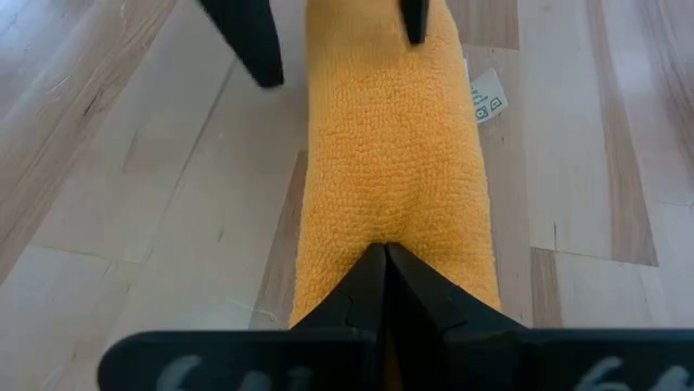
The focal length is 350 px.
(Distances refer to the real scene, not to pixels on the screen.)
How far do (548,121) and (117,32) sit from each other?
0.255m

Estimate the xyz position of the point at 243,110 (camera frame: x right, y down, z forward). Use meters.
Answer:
(-0.057, -0.048, 0.187)

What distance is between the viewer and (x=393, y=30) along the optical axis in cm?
13.3

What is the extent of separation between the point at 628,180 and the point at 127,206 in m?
0.244

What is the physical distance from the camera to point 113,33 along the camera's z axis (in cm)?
20.9

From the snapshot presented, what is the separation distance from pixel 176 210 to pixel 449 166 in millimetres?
125

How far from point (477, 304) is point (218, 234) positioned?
0.124 metres

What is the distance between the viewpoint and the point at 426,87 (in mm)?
123

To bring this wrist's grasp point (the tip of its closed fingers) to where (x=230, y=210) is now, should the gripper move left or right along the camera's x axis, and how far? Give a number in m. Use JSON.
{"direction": "left", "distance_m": 0.066}

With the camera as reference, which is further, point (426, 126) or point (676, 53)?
point (676, 53)

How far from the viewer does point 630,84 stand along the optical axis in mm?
197

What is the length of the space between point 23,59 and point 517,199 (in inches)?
11.15

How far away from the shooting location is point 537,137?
0.185 m

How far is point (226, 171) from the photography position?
0.565 feet

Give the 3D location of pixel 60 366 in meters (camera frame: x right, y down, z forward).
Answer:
(-0.114, 0.065, 0.136)

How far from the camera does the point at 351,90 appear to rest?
124 mm

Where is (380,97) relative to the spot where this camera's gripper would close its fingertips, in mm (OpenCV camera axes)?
(0, -54, 12)

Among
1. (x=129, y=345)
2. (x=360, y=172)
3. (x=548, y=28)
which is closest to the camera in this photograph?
(x=129, y=345)

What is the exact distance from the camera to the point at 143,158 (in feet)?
0.573

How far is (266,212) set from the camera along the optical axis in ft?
0.536

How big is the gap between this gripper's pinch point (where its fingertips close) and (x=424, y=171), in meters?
0.031

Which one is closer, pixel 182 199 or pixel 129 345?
pixel 129 345

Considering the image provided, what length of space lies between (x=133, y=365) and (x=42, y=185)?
184 millimetres

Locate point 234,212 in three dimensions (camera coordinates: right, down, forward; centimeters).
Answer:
(-5.4, 0.6, 16.3)

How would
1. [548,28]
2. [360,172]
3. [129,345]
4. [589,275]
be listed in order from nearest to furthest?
1. [129,345]
2. [360,172]
3. [589,275]
4. [548,28]

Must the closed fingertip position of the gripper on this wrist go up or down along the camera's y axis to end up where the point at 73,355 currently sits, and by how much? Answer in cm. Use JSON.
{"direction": "down", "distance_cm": 4.3}
